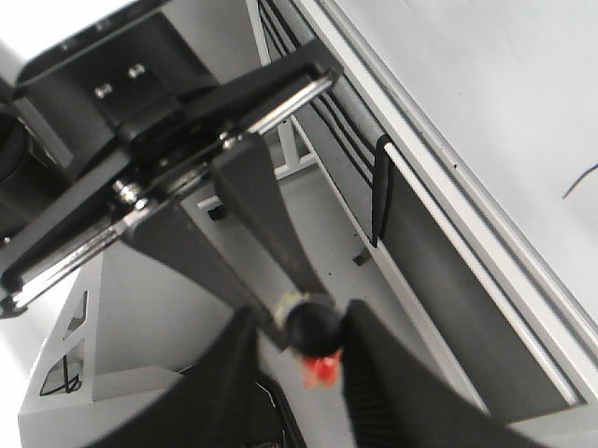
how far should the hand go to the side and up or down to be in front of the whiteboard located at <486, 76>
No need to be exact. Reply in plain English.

11 cm right and 5 cm up should do it.

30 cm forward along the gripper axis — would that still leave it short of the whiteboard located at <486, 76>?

no

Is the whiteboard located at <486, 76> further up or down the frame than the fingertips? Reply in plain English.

The whiteboard located at <486, 76> is further up in the frame.

